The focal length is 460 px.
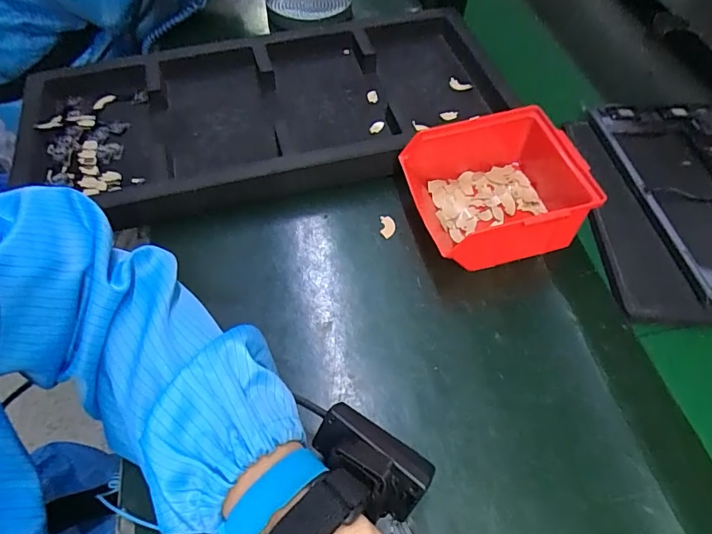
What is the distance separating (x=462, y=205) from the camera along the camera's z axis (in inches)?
17.01

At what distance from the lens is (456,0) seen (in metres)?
0.551

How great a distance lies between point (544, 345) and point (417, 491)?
16.7 cm

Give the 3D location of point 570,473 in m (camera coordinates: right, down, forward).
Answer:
(0.144, 0.139, 0.303)

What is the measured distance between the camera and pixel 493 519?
11.57 inches

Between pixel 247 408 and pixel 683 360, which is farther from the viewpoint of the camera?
pixel 683 360

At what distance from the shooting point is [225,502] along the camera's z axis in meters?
0.235

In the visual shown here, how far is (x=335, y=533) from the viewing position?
0.219m

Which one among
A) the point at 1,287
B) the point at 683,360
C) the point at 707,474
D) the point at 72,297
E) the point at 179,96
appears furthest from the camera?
the point at 179,96

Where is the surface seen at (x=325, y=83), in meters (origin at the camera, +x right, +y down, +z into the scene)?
(-0.035, -0.210, 0.526)

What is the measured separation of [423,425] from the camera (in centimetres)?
32.5

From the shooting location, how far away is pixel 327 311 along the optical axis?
37.5 cm

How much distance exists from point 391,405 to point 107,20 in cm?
55.4

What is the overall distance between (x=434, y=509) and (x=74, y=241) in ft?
0.927

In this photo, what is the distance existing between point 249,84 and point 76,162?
0.195 metres

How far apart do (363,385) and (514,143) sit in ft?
0.881

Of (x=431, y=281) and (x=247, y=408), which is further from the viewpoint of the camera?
(x=431, y=281)

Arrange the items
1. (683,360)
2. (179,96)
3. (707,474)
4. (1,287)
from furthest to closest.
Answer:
(179,96), (683,360), (707,474), (1,287)

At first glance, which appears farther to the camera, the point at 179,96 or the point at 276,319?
the point at 179,96

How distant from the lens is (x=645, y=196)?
0.431 metres

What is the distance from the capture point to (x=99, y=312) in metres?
0.270

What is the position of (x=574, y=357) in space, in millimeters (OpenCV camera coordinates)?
(168, 70, 348)

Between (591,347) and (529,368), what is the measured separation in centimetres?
5.3
